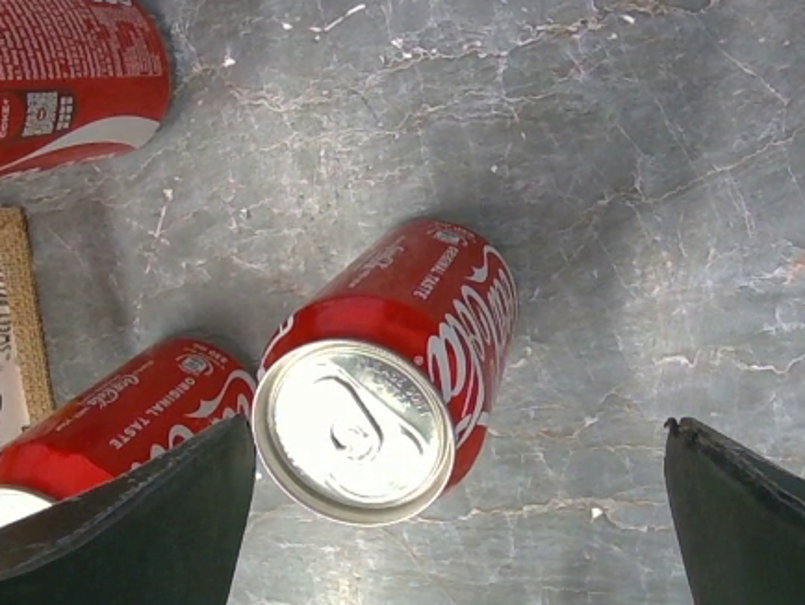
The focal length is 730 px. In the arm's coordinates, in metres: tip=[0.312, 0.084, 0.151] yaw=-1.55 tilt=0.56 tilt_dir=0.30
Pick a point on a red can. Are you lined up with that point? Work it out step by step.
Red can: at (188, 385)
Going straight down, the gripper lands at: (490, 353)
Offset right in the image: about -0.122 m
Offset up in the image: about -0.037 m
Image right, in the arm's axes = (cos(yaw), sin(yaw)) = (cos(-1.55), sin(-1.55)) = (0.021, -1.000)
Image up, in the arm's axes = (-sin(yaw), cos(yaw)) = (1.000, 0.021)
Move = offset right * image right + offset up * image up = -0.122 * (0.021, -1.000) + (-0.037) * (1.000, 0.021) = (-0.040, 0.121) m
New position = tip + move = (0.312, 0.084) + (-0.040, 0.121) = (0.272, 0.205) m
Distance to move = sqrt((-0.040)^2 + 0.121^2) = 0.127 m
Lined up (within 0.02 m)? 0.127 >= 0.02, so no
